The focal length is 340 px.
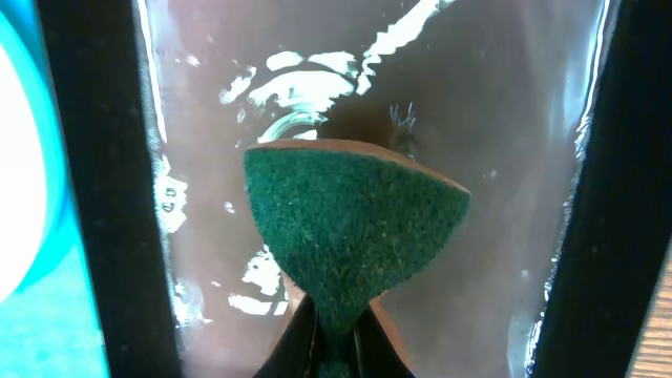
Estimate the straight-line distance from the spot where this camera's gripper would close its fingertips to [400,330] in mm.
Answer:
79

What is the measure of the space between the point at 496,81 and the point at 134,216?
152 mm

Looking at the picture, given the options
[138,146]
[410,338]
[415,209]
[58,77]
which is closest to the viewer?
[415,209]

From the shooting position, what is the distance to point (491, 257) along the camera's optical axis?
0.145m

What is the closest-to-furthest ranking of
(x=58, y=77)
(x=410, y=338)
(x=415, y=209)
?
(x=415, y=209)
(x=58, y=77)
(x=410, y=338)

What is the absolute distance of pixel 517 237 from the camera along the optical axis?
141mm

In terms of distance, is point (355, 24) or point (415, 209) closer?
point (415, 209)

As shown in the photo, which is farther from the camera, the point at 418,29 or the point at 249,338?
the point at 249,338

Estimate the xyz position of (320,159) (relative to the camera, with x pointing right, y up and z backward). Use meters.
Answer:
(-0.003, 0.007, -0.080)

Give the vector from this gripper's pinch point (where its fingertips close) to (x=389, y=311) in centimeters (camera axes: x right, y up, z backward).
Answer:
(2.6, -2.2, -6.2)

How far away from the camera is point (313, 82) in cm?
13.2

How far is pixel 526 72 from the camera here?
0.123 meters

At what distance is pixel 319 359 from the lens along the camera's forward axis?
0.253 ft

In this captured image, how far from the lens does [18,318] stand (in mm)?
180

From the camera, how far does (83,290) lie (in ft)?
0.564

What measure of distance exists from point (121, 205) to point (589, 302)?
0.598 feet

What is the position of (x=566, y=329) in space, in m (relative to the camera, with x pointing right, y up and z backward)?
(0.095, -0.058, -0.137)

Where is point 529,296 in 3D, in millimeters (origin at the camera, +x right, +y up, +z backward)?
(86, -48, -148)

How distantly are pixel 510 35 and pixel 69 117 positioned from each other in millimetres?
153

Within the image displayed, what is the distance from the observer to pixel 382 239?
78mm

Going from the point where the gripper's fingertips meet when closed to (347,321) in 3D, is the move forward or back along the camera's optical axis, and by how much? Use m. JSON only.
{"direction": "back", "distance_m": 0.018}

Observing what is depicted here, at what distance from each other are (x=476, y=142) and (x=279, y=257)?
92 millimetres

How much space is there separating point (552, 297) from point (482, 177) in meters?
0.063

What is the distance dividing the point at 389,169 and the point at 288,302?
10.7 cm

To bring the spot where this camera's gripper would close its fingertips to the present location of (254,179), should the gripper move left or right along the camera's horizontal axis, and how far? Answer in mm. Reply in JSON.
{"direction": "left", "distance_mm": 19}

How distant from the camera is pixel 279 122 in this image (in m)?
0.138
